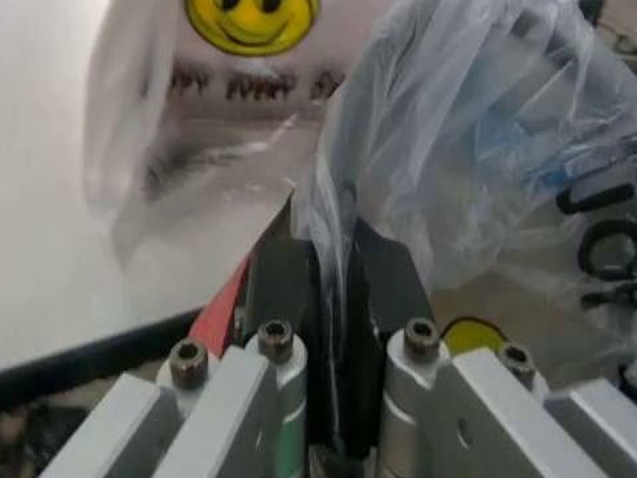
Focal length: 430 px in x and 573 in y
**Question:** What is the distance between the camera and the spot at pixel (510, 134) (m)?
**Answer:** Roughly 0.185 metres.

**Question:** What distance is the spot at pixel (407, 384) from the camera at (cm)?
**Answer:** Roughly 8.8 centimetres.

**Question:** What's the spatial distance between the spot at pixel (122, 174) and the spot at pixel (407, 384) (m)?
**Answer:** Roughly 0.340 metres.

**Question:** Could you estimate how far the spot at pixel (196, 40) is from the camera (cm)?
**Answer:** Roughly 36.4 centimetres.

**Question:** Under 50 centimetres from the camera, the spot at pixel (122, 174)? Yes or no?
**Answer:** Yes.

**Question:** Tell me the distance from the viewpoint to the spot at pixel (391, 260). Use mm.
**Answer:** Roughly 114 millimetres.

